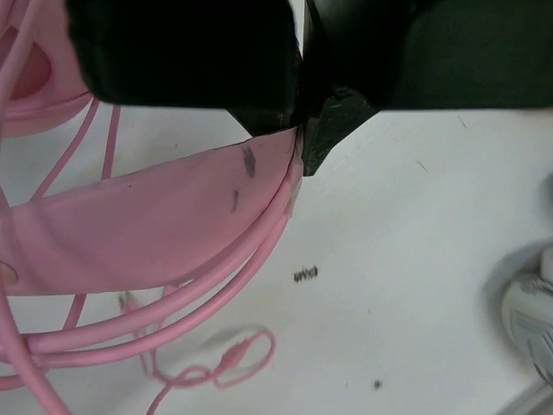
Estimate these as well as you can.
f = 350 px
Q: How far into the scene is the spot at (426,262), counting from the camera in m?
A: ~0.398 m
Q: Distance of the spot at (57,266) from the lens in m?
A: ~0.097 m
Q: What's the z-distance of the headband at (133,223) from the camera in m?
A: ~0.095 m
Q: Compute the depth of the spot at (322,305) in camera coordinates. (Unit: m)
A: ~0.395 m
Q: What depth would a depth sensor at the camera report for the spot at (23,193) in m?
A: ~0.345 m
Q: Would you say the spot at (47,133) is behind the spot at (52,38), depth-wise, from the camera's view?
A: yes
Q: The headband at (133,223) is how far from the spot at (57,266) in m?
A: ~0.025 m
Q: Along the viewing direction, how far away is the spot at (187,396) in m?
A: ~0.397 m
